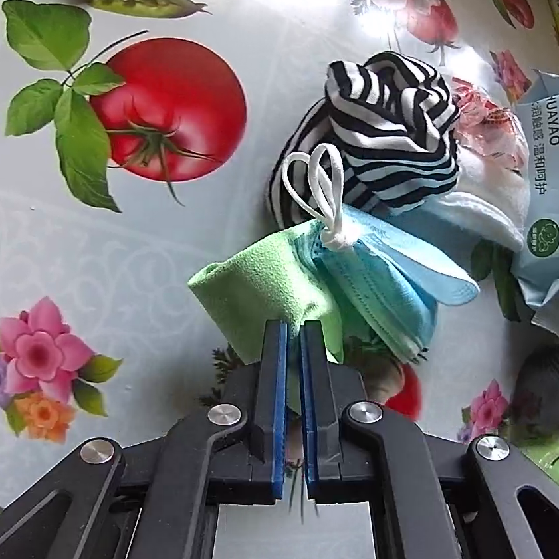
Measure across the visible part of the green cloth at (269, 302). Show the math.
Real span ≈ 4.0 cm
Opposite edges: (210, 316), (329, 289)
Span in the image = √((329 - 210)² + (316 - 289)²) = 122 px
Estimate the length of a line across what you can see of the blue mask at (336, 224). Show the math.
Real span ≈ 8.5 cm
Opposite edges: (282, 172), (435, 318)
Span in the image = √((435 - 282)² + (318 - 172)²) = 211 px
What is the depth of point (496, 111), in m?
0.199
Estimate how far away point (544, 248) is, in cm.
21.3
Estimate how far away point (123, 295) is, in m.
0.147
